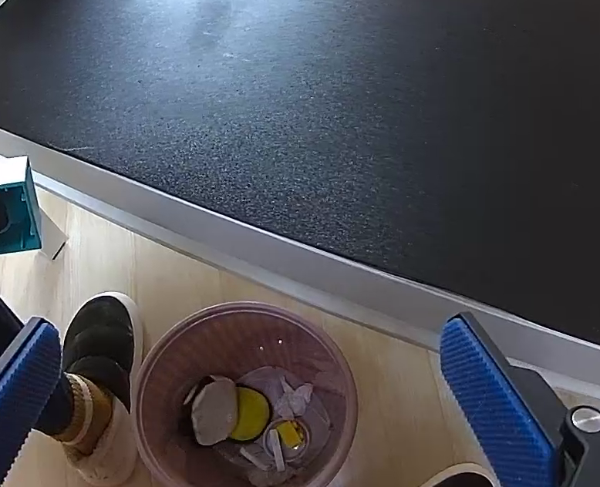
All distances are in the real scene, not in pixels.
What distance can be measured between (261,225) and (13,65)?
250mm

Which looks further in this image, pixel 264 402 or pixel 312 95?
pixel 264 402

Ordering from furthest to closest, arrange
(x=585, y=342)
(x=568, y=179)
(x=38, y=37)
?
(x=38, y=37), (x=568, y=179), (x=585, y=342)

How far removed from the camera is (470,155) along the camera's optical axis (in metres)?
0.233

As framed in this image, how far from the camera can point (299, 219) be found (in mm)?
223

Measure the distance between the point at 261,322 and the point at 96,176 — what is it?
279 mm

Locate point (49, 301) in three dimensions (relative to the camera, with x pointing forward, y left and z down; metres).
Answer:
(0.696, 0.403, 0.104)

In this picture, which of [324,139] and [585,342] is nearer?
[585,342]

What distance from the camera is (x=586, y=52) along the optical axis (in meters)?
0.267

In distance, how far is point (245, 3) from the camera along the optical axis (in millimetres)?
306

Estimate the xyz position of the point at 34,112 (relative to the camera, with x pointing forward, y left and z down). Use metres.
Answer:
(0.271, 0.175, -0.085)

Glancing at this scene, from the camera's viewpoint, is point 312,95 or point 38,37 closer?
point 312,95

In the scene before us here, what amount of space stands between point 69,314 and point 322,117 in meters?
0.603

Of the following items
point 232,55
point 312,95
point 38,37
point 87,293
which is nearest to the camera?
point 312,95

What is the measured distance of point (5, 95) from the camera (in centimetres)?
28.3

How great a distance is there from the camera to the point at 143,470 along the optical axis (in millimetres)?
573

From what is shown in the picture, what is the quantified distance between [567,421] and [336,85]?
226mm

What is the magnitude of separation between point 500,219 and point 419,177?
0.046m

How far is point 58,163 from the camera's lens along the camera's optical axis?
0.258 meters

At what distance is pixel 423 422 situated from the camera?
0.593 m

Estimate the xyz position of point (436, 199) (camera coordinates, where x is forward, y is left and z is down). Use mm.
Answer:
(223, -67, -20)

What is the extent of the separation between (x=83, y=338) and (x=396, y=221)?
1.739 feet

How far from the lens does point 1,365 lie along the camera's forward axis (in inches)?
3.27
